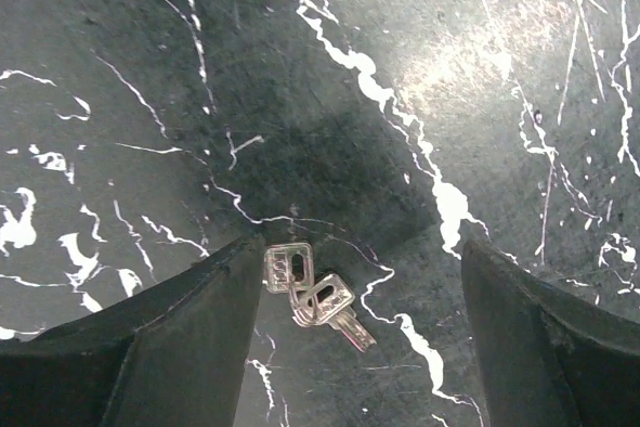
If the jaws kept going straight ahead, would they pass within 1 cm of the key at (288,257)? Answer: nope
